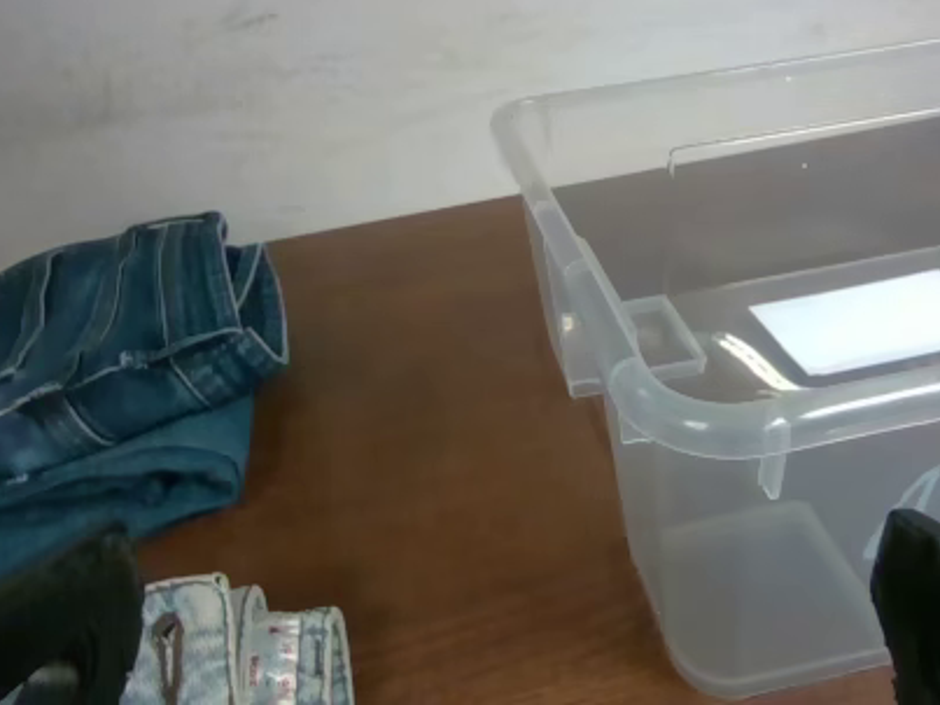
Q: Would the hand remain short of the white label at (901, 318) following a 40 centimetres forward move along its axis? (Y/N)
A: N
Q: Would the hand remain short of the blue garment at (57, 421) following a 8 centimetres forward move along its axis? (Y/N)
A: Y
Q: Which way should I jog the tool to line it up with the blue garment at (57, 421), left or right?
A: I'd say left.
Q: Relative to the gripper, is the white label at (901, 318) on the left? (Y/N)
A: N
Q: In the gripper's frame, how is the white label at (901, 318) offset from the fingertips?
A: The hand-frame displacement from the fingertips to the white label at (901, 318) is 21.6 centimetres to the right, 12.9 centimetres down and 29.9 centimetres forward.
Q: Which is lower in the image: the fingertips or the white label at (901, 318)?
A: The fingertips are lower in the image.
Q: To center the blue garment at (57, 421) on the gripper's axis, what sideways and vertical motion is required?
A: It's 20.2 centimetres to the left and 12.9 centimetres down in the gripper's frame.
